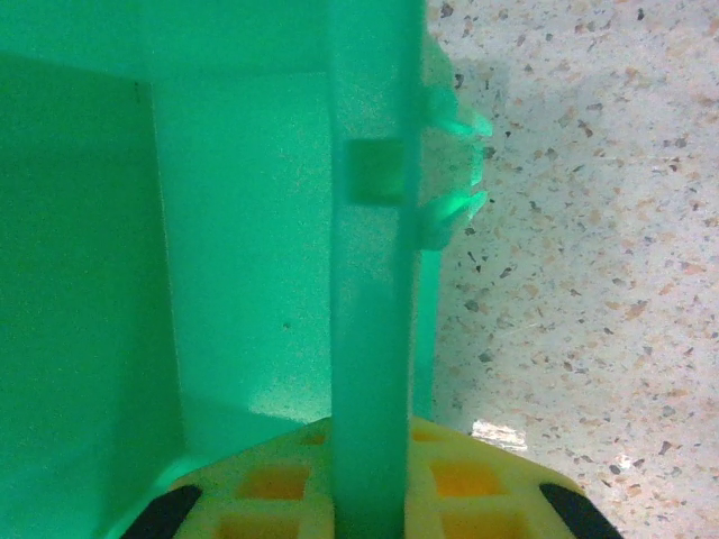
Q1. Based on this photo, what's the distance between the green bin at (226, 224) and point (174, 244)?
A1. 2.1 centimeters

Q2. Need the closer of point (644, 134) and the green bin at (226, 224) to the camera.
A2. point (644, 134)

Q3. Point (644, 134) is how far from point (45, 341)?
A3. 16.0 centimeters

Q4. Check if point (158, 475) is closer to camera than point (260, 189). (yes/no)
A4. no

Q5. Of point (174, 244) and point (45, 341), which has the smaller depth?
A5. point (45, 341)

